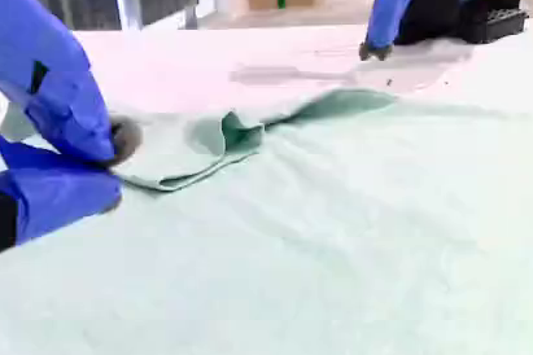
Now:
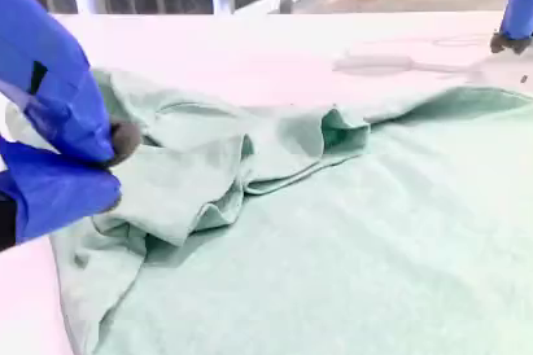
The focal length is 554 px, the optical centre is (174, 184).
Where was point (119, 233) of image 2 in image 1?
hidden
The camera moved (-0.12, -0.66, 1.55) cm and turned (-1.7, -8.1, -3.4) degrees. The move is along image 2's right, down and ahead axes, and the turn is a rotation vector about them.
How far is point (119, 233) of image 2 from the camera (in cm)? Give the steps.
Match in image 1: hidden, so can't triangulate
Depth ≈ 16.6 cm
